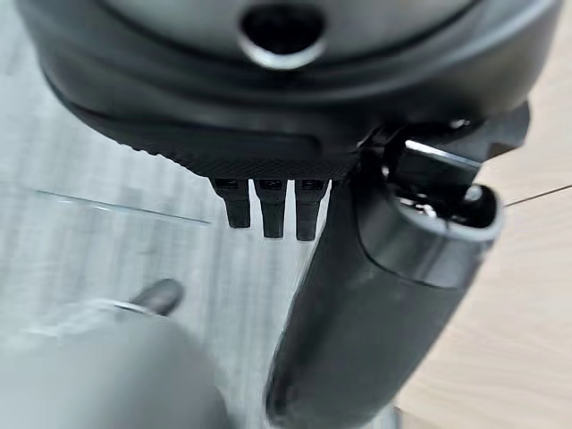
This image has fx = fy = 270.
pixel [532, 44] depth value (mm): 46
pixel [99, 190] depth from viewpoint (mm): 586
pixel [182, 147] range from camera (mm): 64
